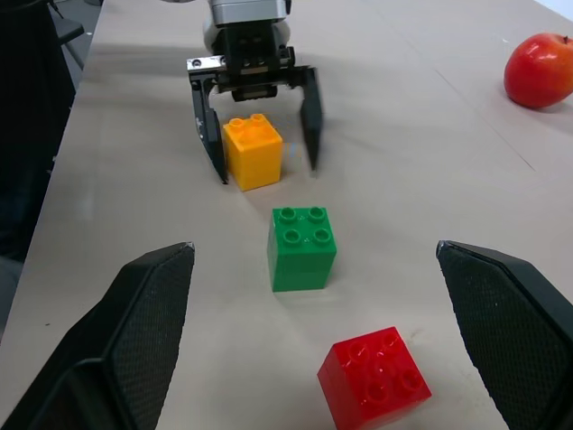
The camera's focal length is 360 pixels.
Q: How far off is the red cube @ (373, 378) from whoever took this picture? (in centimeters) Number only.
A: 13.7
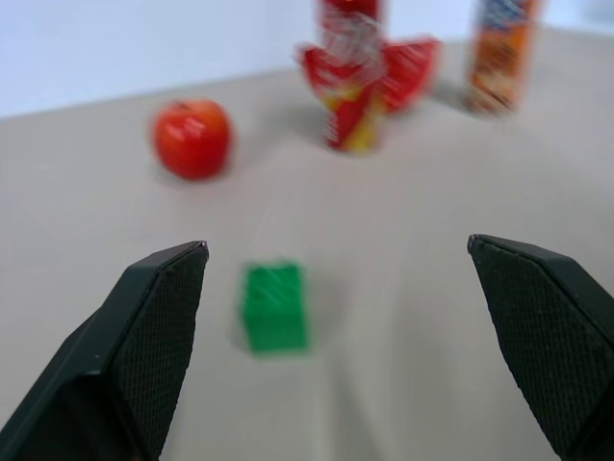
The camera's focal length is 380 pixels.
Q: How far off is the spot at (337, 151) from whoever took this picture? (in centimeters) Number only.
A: 39.2
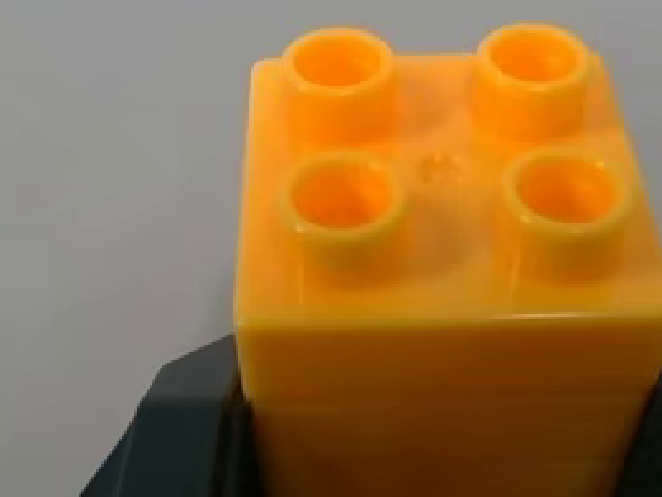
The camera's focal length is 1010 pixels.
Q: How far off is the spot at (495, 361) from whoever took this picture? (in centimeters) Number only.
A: 7.4
